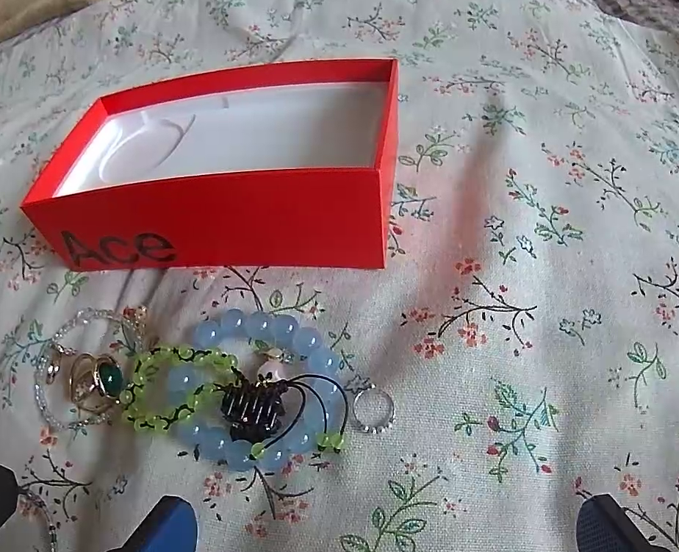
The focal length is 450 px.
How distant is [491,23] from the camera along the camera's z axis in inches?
14.93

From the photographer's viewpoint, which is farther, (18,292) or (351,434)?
(18,292)

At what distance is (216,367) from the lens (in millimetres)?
172

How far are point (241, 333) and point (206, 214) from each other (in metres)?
0.05

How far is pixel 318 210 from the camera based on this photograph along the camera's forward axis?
0.18 metres

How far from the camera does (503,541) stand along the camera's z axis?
127 mm

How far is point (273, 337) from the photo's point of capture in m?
0.18

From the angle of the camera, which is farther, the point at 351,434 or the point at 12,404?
the point at 12,404

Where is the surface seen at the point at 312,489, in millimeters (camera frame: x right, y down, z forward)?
(-11, 75, 147)

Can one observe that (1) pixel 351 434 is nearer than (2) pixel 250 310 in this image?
Yes

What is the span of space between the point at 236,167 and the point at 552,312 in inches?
6.23

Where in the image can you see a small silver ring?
[374, 413]

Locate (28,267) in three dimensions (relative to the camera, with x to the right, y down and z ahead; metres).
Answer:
(-0.195, -0.017, 0.236)

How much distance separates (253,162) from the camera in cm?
20.5

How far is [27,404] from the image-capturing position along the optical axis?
0.603 ft

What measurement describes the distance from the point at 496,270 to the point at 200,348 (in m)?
0.13

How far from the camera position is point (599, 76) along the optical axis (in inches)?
13.66

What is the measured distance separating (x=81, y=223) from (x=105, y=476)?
120mm
